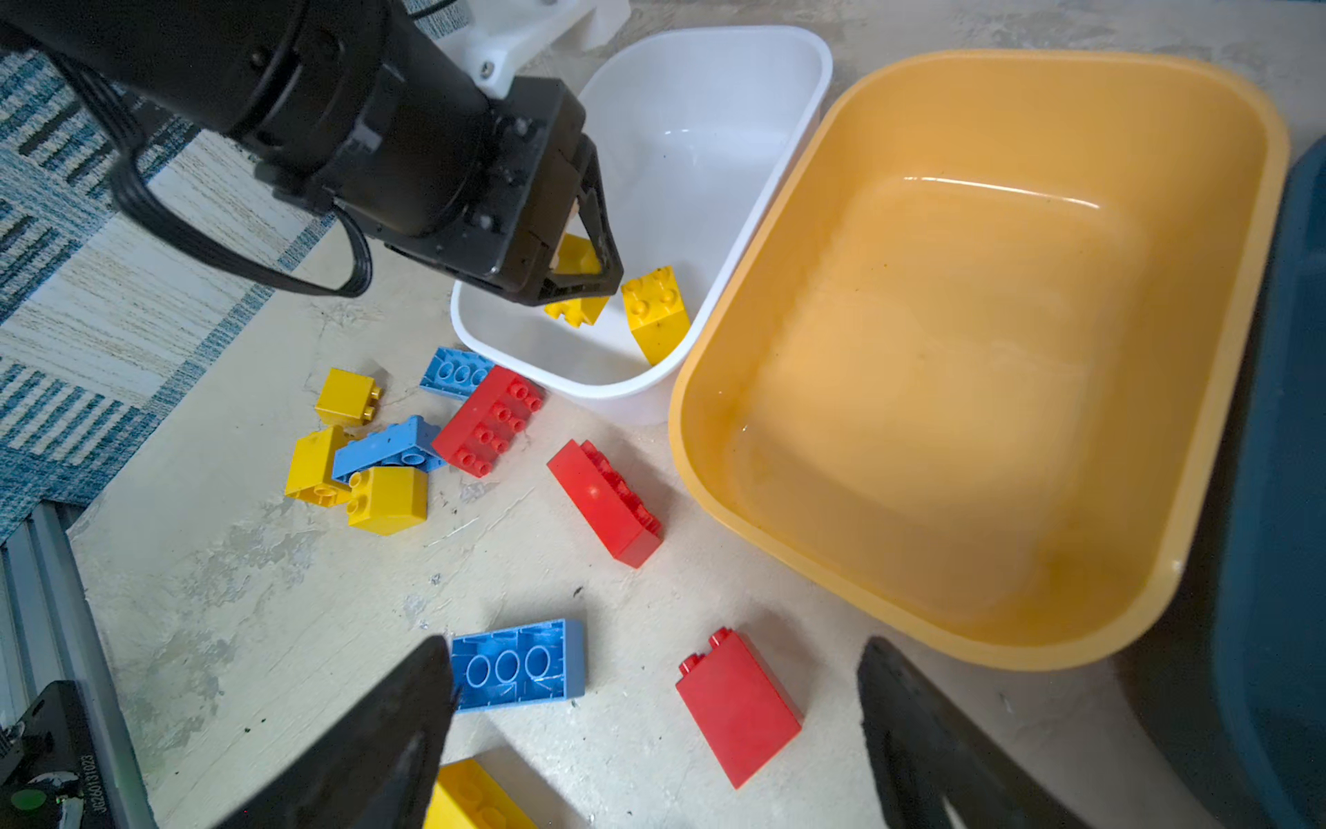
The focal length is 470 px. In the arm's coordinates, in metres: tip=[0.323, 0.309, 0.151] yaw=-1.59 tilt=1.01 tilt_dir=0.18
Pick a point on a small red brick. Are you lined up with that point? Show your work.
Small red brick: pixel (738, 706)
Spot straight below the gripper: (739, 686)
Offset right in the image ≈ -0.001 m
Offset up in the image ≈ -0.007 m
Image right, in the arm's axes = (cos(yaw), sin(yaw)) = (cos(-1.59), sin(-1.59)) = (-0.019, -1.000)
Image up, in the arm's axes = (-sin(yaw), cos(yaw)) = (1.000, -0.019)
Move = offset right * image right + offset up * image up = -0.001 * (-0.019, -1.000) + (-0.007) * (1.000, -0.019) = (-0.007, 0.001) m
New position = tip + move = (0.323, 0.309) + (-0.007, 0.001) = (0.316, 0.310) m
Length of the move = sqrt((-0.007)^2 + 0.001^2) = 0.007 m
Lined up (within 0.02 m)? 0.007 < 0.02, so yes
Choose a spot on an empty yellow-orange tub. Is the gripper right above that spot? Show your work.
Empty yellow-orange tub: pixel (1004, 359)
Spot straight below the gripper: (739, 686)
Offset right in the image ≈ 0.137 m
Offset up in the image ≈ 0.130 m
Image right, in the arm's axes = (cos(yaw), sin(yaw)) = (cos(-1.59), sin(-1.59)) = (-0.019, -1.000)
Image up, in the arm's axes = (-sin(yaw), cos(yaw)) = (1.000, -0.019)
Move = offset right * image right + offset up * image up = 0.137 * (-0.019, -1.000) + 0.130 * (1.000, -0.019) = (0.127, -0.139) m
New position = tip + move = (0.323, 0.309) + (0.127, -0.139) = (0.450, 0.170) m
Length of the move = sqrt(0.127^2 + (-0.139)^2) = 0.188 m
Lined up (within 0.02 m)? 0.188 >= 0.02, so no
